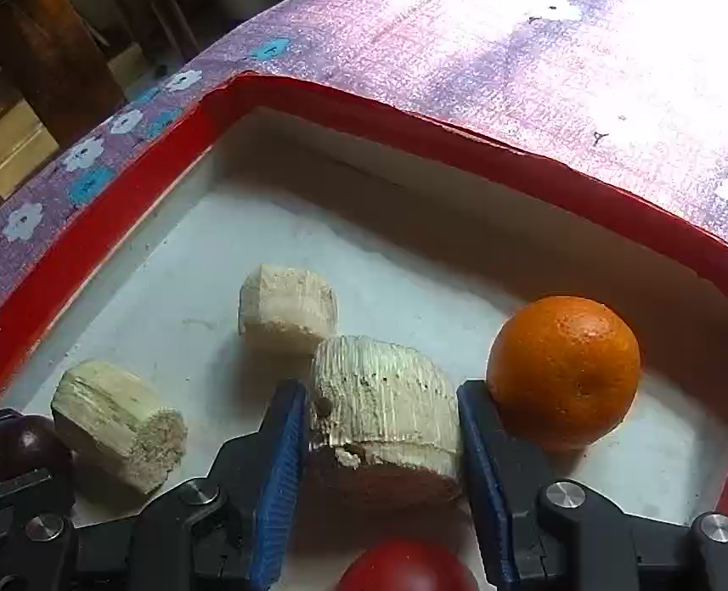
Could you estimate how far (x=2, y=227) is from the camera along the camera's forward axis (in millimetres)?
198

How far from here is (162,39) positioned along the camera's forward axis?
64.62 inches

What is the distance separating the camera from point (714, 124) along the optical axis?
0.165 metres

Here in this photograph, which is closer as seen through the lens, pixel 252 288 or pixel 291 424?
pixel 291 424

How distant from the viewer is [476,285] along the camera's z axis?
0.487ft

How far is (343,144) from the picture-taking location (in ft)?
0.562

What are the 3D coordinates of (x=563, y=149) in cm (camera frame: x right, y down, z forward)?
(7.2, -5.2, 17.3)

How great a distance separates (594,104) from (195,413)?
0.181m

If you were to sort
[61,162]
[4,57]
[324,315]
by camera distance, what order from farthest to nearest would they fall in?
[4,57]
[61,162]
[324,315]

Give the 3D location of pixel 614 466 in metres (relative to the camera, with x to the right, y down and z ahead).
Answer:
(0.062, 0.044, 0.116)

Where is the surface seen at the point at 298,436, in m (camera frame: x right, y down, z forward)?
(-0.014, 0.030, 0.107)

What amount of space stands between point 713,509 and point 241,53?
257 mm

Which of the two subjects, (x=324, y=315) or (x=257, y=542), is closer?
(x=257, y=542)

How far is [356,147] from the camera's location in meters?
0.168

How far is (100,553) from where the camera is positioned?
2.75 inches

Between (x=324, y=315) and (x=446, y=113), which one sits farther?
(x=446, y=113)

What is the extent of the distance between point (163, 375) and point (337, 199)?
81 millimetres

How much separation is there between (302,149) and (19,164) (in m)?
1.523

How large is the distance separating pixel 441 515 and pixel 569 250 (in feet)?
0.262

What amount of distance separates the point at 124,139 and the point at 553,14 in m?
0.213

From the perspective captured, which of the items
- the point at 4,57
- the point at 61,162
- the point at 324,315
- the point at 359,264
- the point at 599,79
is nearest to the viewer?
the point at 324,315

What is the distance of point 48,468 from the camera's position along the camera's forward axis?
127mm

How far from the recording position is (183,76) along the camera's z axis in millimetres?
231
